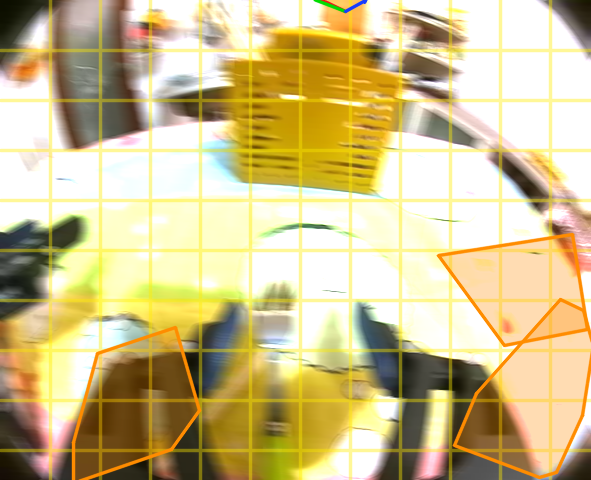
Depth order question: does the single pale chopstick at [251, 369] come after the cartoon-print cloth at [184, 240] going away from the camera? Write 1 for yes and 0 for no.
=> 0
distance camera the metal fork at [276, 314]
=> It's roughly 128 millimetres from the lens.
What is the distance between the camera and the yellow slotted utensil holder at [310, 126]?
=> That's 184 millimetres.
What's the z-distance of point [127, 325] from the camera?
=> 120 millimetres or so.
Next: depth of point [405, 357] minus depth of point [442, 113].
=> Depth difference is -939 millimetres.
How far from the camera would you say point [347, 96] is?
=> I'd say 158 millimetres.
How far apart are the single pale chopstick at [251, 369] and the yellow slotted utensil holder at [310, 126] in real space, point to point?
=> Close to 193 millimetres.
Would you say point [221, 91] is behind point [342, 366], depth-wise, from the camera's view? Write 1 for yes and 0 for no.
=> 1
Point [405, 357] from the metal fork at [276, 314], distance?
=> Looks like 79 millimetres.
